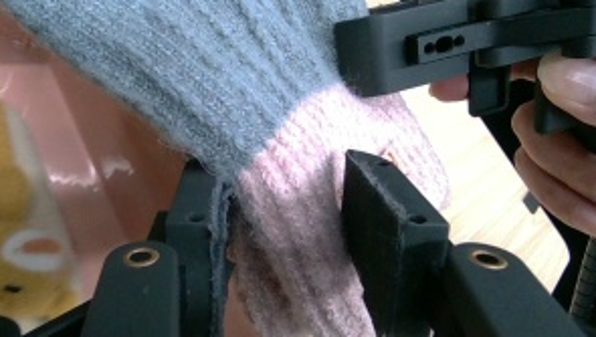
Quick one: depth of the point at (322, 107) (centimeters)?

13.1 cm.

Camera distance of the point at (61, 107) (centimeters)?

24.8 cm.

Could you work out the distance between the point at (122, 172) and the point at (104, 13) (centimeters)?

17.0 cm.

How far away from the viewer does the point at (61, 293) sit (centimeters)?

20.2 cm.

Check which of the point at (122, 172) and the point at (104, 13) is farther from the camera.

The point at (122, 172).

